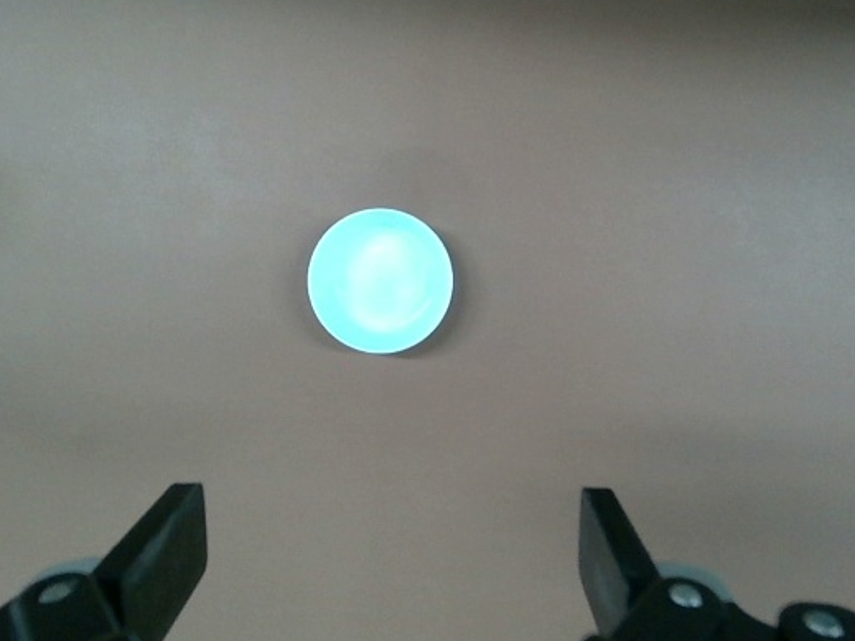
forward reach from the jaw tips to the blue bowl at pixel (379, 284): 40.5 centimetres.
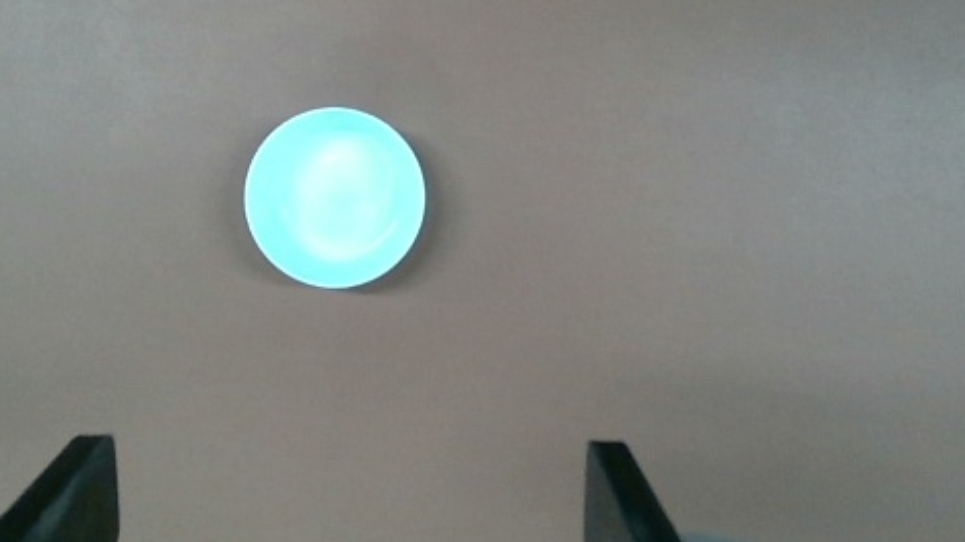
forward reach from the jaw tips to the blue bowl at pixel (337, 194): 40.7 centimetres.
